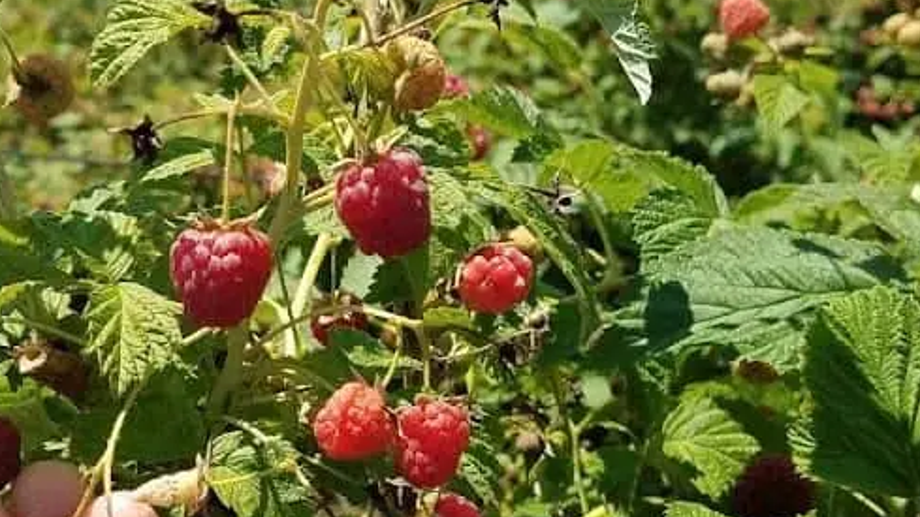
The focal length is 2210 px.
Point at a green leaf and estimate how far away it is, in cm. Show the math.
Position in the image: (753, 286)
Opposite edges: (646, 313), (883, 252)
Size in the image = √((883 − 646)² + (313 − 252)²) = 245 px
Physical size ≈ 5.6 cm
Distance = focal length × physical size ÷ size in the image = 2210 × 5.6 ÷ 245 = 50.5 cm
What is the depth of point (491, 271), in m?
0.41
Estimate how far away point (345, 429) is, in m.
0.39
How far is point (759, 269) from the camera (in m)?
0.50
